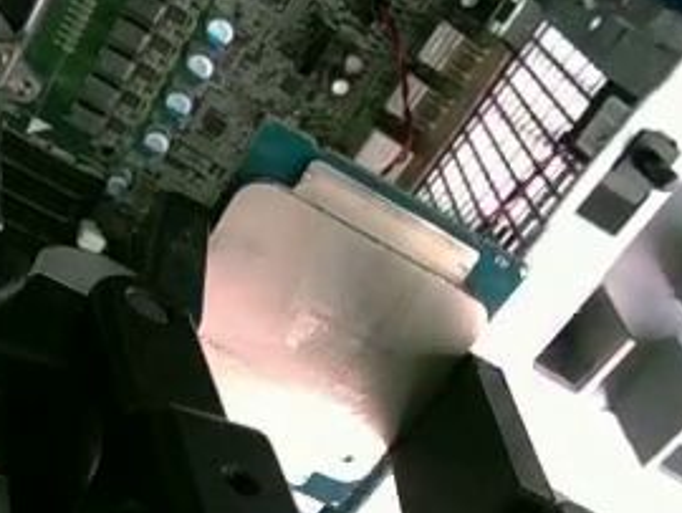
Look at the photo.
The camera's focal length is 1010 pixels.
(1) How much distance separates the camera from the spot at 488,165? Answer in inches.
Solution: 10.7 inches
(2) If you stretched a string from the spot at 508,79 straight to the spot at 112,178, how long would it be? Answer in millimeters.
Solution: 129 millimeters
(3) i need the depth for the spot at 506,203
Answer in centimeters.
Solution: 24.5 centimeters
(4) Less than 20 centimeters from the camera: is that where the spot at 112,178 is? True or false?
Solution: false
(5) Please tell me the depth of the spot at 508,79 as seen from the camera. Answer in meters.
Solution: 0.291 meters
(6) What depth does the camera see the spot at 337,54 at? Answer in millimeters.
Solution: 324 millimeters
